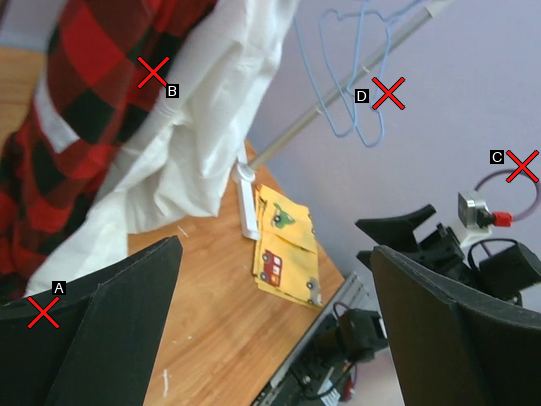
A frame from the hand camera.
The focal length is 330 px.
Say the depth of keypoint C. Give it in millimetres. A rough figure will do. Measured from the camera, keypoint C is 679 mm away.
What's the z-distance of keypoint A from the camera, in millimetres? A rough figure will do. In camera coordinates, keypoint A has a depth of 64 mm.
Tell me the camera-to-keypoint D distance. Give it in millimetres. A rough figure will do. The depth of keypoint D is 772 mm.
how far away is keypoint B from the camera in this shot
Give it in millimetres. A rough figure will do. In camera coordinates, keypoint B has a depth of 310 mm.
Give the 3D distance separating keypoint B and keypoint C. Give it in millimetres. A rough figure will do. The direct distance between keypoint B and keypoint C works out to 732 mm.
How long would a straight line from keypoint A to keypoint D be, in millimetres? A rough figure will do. From keypoint A to keypoint D it is 823 mm.
